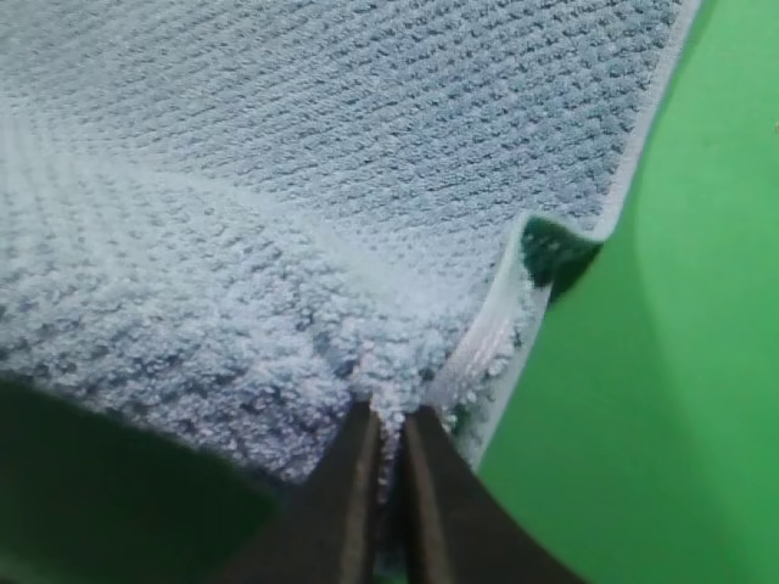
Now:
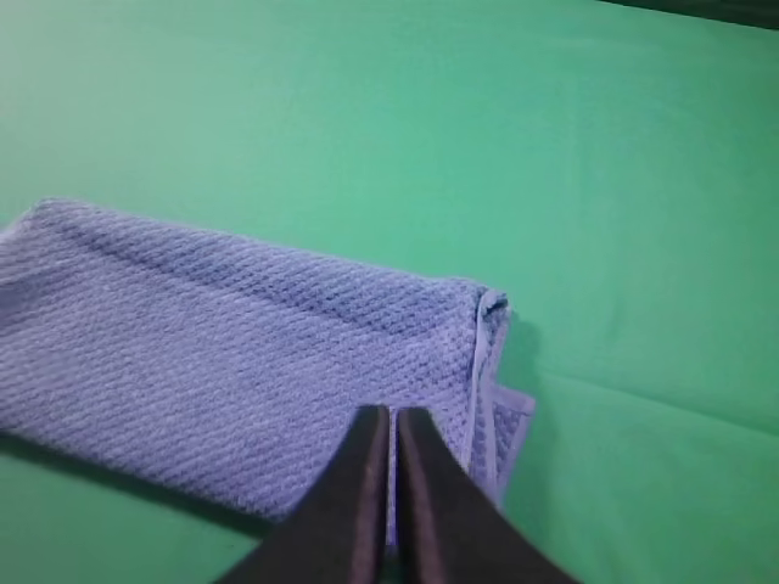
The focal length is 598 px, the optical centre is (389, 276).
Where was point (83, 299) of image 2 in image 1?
out of view
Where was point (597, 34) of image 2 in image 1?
out of view
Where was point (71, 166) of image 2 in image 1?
out of view
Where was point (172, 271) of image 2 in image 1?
out of view
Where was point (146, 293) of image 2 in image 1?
out of view
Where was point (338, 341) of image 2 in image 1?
out of view
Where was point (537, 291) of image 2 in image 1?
out of view
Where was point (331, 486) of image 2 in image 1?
on the gripper
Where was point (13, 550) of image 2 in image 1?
out of view
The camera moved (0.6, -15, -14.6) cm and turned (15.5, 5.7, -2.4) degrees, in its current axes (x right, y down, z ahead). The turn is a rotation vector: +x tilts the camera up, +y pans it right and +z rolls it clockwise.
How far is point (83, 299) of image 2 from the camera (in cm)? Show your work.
Match in image 1: out of view, so can't triangulate
Depth by eye ~ 47.2 cm
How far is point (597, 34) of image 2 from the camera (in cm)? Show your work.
Match in image 1: out of view, so can't triangulate
Depth by eye ~ 54.9 cm
